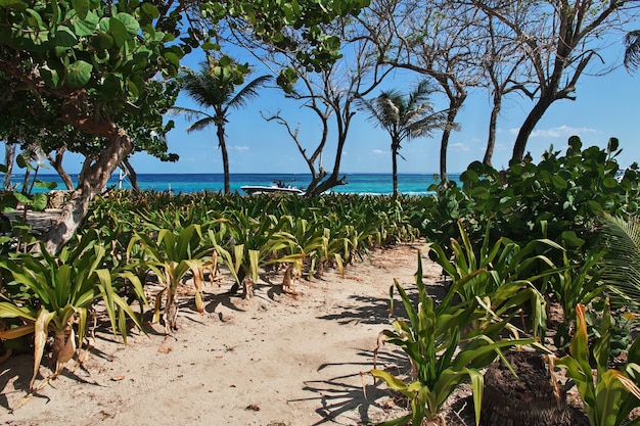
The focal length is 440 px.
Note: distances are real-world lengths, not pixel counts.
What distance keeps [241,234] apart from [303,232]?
0.85 m

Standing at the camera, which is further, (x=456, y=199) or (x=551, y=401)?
(x=456, y=199)

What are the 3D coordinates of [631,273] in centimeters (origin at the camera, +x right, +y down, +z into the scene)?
(171, 33, 240)

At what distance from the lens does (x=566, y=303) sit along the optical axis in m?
2.74

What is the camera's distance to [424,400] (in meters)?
1.77

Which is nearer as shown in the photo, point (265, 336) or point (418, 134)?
point (265, 336)

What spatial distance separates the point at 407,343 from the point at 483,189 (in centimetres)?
185

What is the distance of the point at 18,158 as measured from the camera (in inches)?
103

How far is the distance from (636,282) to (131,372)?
2906 millimetres

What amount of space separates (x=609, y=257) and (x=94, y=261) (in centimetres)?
315

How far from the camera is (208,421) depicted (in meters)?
2.14

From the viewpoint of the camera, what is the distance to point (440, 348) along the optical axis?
2.03 m

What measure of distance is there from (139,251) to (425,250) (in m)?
5.17

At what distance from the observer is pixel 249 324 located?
11.4 feet

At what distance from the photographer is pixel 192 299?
3.81m

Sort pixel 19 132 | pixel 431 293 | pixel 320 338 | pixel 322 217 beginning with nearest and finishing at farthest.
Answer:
pixel 320 338 < pixel 431 293 < pixel 322 217 < pixel 19 132

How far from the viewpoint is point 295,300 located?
4.14 meters

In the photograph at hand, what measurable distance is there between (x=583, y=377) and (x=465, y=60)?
8.66m

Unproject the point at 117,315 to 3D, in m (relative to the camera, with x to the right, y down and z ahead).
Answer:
(-1.52, 0.77, 3.27)

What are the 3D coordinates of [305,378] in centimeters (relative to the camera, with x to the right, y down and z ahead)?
(-9, 98, 257)

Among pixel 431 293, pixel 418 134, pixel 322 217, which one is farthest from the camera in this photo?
pixel 418 134

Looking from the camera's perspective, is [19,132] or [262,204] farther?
[19,132]

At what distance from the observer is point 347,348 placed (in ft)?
9.80
